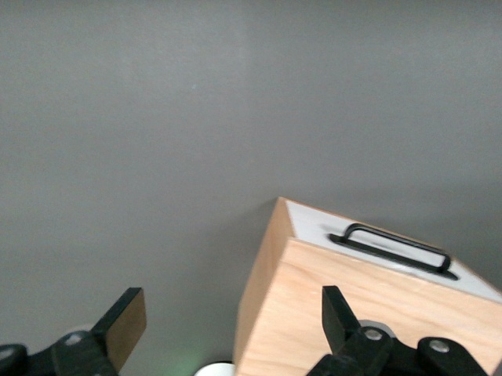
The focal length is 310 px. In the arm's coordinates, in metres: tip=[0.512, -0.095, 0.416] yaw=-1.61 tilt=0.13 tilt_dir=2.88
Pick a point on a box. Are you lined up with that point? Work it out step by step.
Box: pixel (302, 301)
Where the gripper would land: (254, 175)
Error right in the picture ≈ 0.066 m
Error up in the picture ≈ -0.139 m
Picture right, in the arm's axes = (cos(yaw), sin(yaw)) = (cos(-1.61), sin(-1.61)) = (-0.039, -0.999)
Picture up, in the arm's axes = (-sin(yaw), cos(yaw)) = (0.999, -0.039)
Move = error right · picture right + error up · picture up = 0.066 · (-0.039, -0.999) + (-0.139) · (0.999, -0.039) = (-0.141, -0.061) m
Goal = tip + move = (0.512, -0.095) + (-0.141, -0.061) = (0.371, -0.156) m
Distance to move = √((-0.141)² + (-0.061)²) = 0.154 m
Lined up (within 0.02 m)? 0.154 ≥ 0.02, so no
